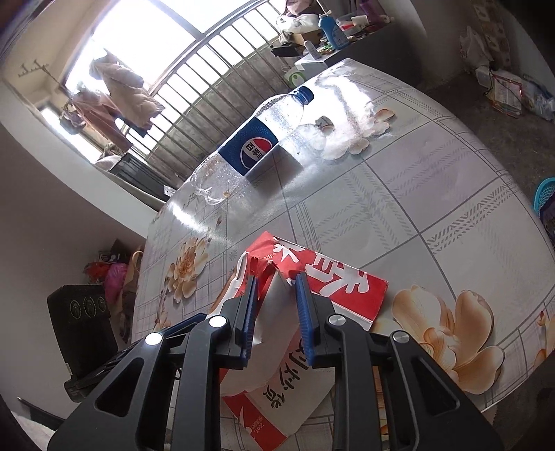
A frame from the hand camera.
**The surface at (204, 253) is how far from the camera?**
304 millimeters

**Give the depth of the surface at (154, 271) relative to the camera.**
413 millimeters

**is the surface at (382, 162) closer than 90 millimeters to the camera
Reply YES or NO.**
NO

